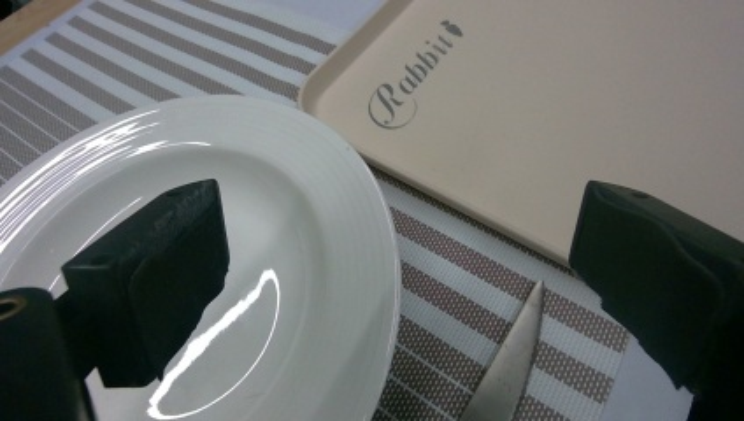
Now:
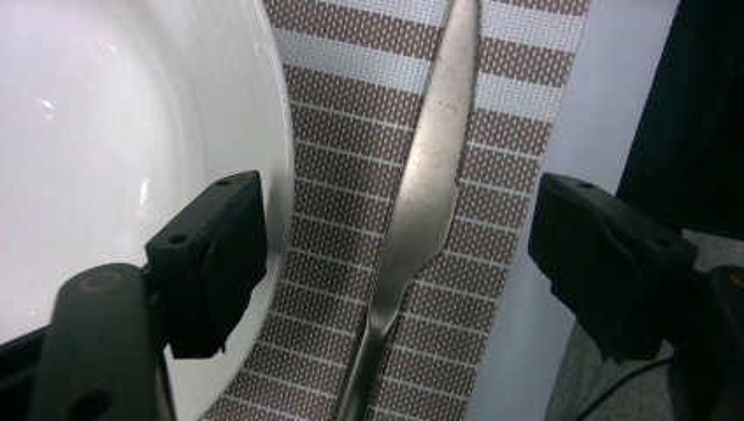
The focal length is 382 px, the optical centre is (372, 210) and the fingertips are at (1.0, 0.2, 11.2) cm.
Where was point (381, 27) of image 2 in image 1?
[465, 306]
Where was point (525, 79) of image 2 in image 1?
[571, 386]
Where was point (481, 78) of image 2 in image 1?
[535, 371]
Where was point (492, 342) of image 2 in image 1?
out of view
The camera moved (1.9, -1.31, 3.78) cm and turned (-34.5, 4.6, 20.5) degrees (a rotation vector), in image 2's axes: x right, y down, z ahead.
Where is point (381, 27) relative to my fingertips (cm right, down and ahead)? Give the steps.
In image 1: (465, 306)
Lens distortion: small
Corrected for the turn = (465, 306) rotated by (34.5, -4.6, -20.5) degrees = (423, 37)
Shift in x = 423 - 381 = 42 px
Pixels from centre = 423 - 372 = 51 px
Depth = (focal length * move right - pixels from centre * move ahead) / shift = (382 * 1.9 - 51 * 3.78) / 42 = (725.8 - 192.78) / 42 = 533.02 / 42 = 12.7 cm
Right of the camera = (x - centre x) * depth / focal length = (381 - 372) * 12.7 / 382 = 0.3 cm
Down from the camera = (y - centre y) * depth / focal length = (27 - 210) * 12.7 / 382 = -6.1 cm
Offset = (right, down, depth) - fingertips = (0.3, -6.1, 12.7) - (1.0, 0.2, 11.2) = (-0.7, -6.3, 1.5) cm
If I closed now, would that point be between the fingertips? no
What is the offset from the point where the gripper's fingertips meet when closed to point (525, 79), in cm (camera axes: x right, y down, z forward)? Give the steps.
In image 1: (571, 386)
Lens distortion: small
Corrected for the turn = (571, 386) rotated by (34.5, -4.6, -20.5) degrees = (533, 77)
Shift in x = 533 - 525 = 8 px, too small to triangulate
Depth ~ 12.5 cm
Right of the camera = (x - centre x) * depth / focal length = (525 - 372) * 12.5 / 382 = 5.0 cm
Down from the camera = (y - centre y) * depth / focal length = (79 - 210) * 12.5 / 382 = -4.3 cm
Offset = (right, down, depth) - fingertips = (5.0, -4.3, 12.5) - (1.0, 0.2, 11.2) = (4.0, -4.5, 1.3) cm
If I closed now, would that point be between the fingertips? no
